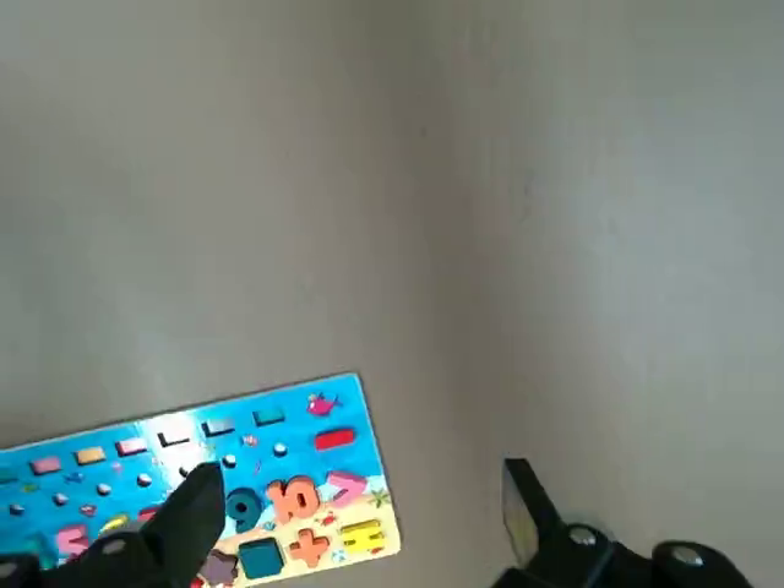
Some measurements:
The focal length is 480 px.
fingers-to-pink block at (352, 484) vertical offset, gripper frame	down by 138 mm
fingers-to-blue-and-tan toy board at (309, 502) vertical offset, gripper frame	down by 154 mm
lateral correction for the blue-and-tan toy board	left by 66 mm
